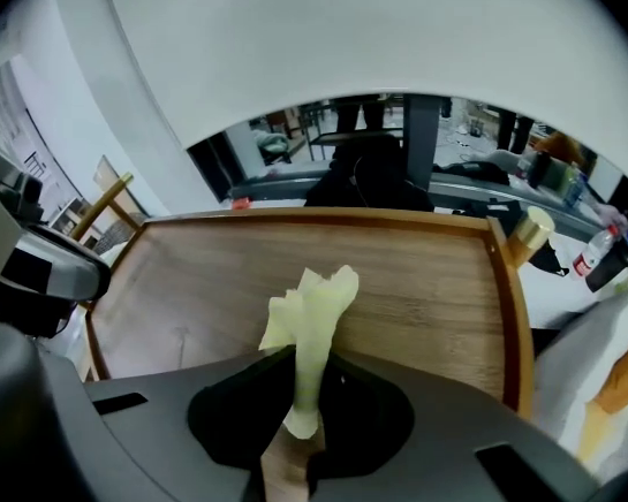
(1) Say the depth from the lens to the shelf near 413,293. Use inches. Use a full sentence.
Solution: The depth of the shelf near 413,293 is 4.3 inches.
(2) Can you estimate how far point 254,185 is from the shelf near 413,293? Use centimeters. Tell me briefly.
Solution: Straight-line distance, the shelf near 413,293 to point 254,185: 91.6 centimeters.
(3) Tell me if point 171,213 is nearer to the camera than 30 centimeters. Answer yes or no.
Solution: No.
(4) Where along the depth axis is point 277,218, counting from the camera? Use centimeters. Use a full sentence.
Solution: The depth of point 277,218 is 18.6 centimeters.
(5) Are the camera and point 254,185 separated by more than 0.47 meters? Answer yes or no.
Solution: Yes.
